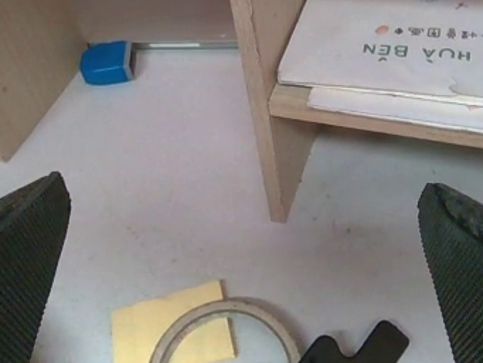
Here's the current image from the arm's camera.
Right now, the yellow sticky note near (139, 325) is 25.4 centimeters from the gripper tips.
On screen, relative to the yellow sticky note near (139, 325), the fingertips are higher.
